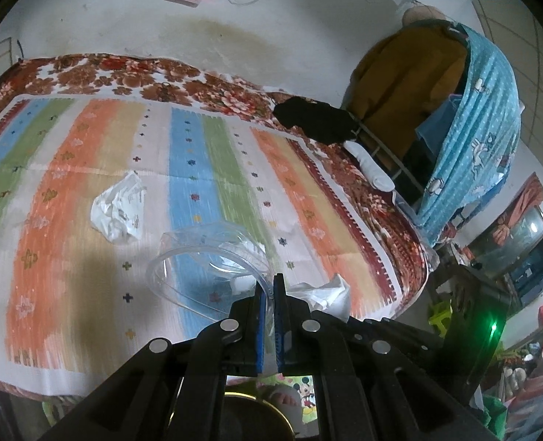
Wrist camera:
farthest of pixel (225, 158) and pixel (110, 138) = pixel (225, 158)
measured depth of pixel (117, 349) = 0.214 meters
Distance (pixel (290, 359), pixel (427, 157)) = 1.198 meters
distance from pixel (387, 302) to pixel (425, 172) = 0.740 meters
